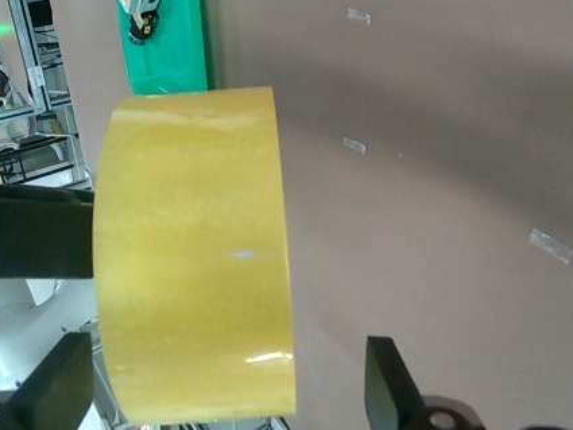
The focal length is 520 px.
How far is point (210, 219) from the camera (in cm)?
15.3
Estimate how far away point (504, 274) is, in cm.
42.0
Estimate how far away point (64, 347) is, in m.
0.140
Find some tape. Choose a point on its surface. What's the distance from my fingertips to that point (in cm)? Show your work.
Where the fingertips would meet: pixel (233, 352), depth ≈ 16.4 cm
Tape: pixel (194, 255), depth ≈ 15.2 cm
Forward = object depth - fingertip depth = 15.2 - 16.4 = -1.2 cm
Right of the fingertips ≈ -1.0 cm
Down from the fingertips ≈ -3.3 cm
Distance = sqrt(forward^2 + right^2 + down^2) = sqrt((-1.2)^2 + (-1.0)^2 + (-3.3)^2) = 3.7 cm
